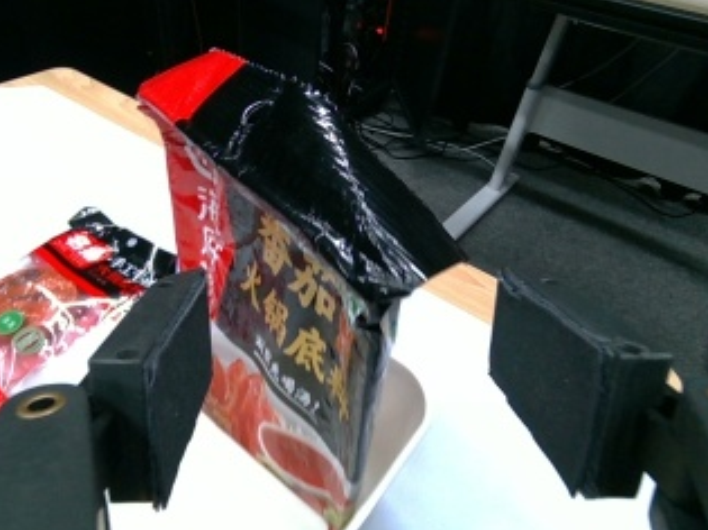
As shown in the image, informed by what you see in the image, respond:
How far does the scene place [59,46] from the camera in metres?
1.238

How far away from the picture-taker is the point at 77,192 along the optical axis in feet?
1.384

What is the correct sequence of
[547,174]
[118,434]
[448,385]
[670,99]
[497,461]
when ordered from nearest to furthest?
[118,434] → [497,461] → [448,385] → [670,99] → [547,174]

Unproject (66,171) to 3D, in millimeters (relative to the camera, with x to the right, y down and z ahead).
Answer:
(-275, -89, 442)

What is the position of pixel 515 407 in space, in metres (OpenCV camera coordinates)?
(0.030, 0.027, 0.095)

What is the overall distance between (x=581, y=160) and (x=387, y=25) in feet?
3.035

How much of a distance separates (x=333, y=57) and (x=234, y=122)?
5.781ft

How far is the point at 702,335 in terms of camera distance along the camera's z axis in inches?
55.37

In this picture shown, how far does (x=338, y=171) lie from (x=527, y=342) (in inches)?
2.42

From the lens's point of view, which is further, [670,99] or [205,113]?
[670,99]

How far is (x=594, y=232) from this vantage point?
5.562ft

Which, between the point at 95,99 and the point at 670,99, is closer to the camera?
the point at 95,99

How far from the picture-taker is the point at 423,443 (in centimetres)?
29.9

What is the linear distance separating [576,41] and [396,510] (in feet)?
5.685

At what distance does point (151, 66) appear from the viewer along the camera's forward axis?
150.0cm

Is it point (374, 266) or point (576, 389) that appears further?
point (374, 266)

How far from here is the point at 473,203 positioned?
1669 mm

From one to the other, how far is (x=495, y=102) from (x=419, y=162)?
0.430m

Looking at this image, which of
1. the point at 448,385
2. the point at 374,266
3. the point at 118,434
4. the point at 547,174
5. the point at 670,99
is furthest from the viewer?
the point at 547,174

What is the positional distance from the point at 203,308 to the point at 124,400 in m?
0.029

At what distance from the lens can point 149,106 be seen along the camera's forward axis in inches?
6.53

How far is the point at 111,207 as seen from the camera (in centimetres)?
41.2

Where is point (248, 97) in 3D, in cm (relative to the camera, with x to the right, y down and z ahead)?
(-3.3, -5.2, 15.0)
